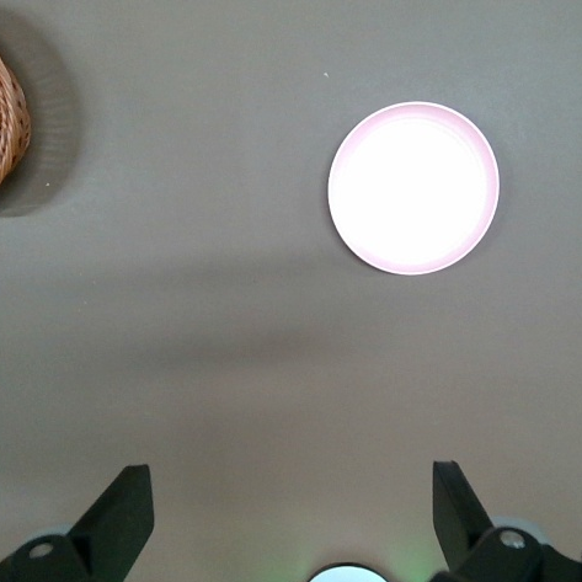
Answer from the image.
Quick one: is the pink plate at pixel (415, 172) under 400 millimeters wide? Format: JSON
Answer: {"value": true}
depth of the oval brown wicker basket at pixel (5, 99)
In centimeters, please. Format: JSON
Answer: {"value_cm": 51.1}
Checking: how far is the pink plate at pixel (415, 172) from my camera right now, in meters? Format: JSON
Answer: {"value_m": 0.559}
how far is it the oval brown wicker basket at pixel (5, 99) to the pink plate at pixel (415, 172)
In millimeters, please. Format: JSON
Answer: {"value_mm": 460}
